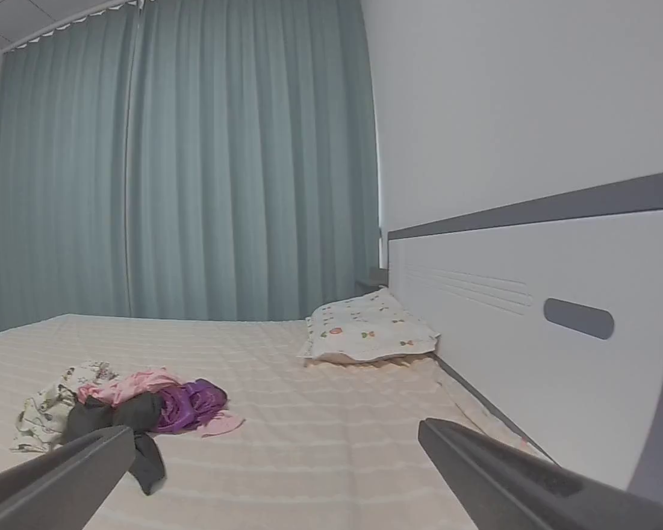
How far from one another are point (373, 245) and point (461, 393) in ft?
4.41

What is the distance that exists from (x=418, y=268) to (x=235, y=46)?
1.94 m

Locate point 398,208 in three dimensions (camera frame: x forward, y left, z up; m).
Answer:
(1.559, -0.335, 0.279)

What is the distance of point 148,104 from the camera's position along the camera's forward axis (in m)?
1.83

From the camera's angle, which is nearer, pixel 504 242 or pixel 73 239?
pixel 504 242

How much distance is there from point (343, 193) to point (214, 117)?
3.293 ft

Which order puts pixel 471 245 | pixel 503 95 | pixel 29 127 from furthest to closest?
pixel 29 127, pixel 471 245, pixel 503 95

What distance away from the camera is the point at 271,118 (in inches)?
75.06

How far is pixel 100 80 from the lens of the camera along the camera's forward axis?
5.839 ft

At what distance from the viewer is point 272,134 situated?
191.3cm

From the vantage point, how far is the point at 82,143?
1.80 m

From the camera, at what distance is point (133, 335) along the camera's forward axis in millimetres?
1204

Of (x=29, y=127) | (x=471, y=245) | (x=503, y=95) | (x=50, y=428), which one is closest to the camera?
(x=50, y=428)

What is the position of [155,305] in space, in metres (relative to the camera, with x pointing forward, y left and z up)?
(1.909, 1.198, -0.282)

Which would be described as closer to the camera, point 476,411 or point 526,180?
point 526,180

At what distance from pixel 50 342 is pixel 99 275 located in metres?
1.03

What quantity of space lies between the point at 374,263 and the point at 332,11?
5.910ft

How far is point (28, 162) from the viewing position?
1.75 m

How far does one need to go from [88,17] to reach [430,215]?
3158mm

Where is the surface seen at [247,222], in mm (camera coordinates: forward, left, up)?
(1931, 531, 272)

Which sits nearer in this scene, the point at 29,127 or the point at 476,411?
the point at 476,411

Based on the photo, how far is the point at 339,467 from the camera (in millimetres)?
488

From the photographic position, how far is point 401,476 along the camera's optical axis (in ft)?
1.52
